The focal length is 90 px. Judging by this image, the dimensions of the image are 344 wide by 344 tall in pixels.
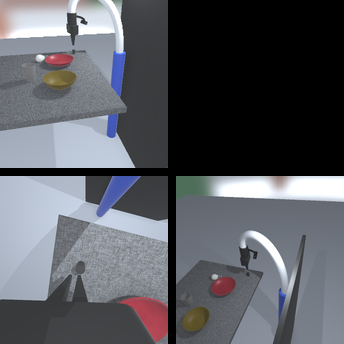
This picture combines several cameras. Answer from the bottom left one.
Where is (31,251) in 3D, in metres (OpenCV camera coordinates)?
(-0.645, -0.101, 1.050)

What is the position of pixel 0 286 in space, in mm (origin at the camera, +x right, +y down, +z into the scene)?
(-1173, 373, 1204)

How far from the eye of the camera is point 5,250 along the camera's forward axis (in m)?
1.053

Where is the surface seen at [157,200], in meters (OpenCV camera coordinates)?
(0.478, -0.387, 0.554)

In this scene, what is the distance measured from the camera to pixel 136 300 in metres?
0.244

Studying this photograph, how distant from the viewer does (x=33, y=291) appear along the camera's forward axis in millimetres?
1216

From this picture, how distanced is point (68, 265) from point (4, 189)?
1237mm

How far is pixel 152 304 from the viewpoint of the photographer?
0.235 metres

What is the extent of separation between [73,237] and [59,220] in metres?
0.047

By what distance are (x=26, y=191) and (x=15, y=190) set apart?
10.3cm

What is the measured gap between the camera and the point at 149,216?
0.870 metres

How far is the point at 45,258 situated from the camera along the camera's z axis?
1070 mm

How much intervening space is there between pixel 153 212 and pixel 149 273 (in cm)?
81.4

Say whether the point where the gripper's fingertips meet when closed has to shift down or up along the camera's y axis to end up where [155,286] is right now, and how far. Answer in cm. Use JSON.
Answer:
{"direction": "down", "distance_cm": 4.2}

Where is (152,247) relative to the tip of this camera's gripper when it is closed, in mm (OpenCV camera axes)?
(182, -60, 45)

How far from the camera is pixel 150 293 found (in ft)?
0.796

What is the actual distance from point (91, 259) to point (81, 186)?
0.962 metres

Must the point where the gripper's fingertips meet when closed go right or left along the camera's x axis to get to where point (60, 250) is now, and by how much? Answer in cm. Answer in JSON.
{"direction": "left", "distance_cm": 4.2}

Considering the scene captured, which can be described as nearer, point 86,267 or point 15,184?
point 86,267

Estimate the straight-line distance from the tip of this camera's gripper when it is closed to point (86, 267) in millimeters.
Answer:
68

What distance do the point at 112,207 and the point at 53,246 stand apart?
76.0cm

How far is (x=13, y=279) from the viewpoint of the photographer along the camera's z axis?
1.167m

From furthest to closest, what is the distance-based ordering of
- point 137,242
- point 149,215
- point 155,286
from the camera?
point 149,215 → point 155,286 → point 137,242

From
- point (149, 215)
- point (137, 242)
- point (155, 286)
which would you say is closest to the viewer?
point (137, 242)

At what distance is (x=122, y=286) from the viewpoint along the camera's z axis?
238 mm
